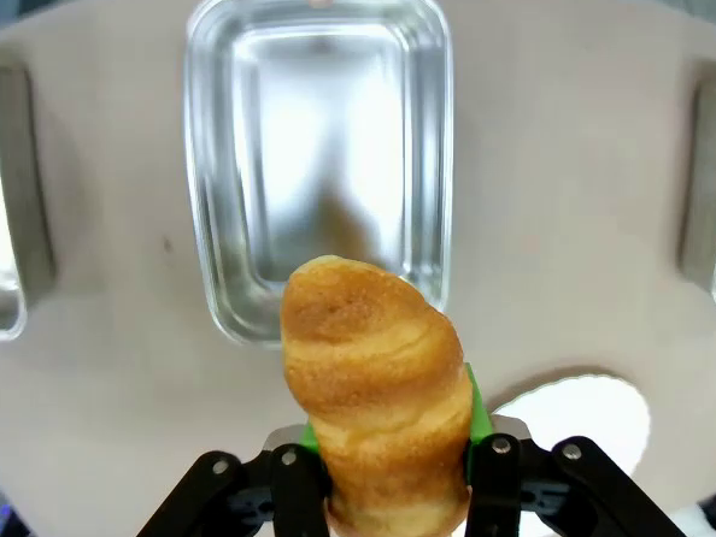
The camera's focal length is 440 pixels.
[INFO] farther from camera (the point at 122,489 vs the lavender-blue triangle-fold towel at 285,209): Lavender-blue triangle-fold towel not found.
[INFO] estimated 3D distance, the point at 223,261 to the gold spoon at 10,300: Gold spoon not visible.
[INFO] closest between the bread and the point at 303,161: The bread.
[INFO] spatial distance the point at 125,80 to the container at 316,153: 13 cm.
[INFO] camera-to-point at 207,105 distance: 22 cm.
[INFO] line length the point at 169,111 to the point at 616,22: 31 cm.
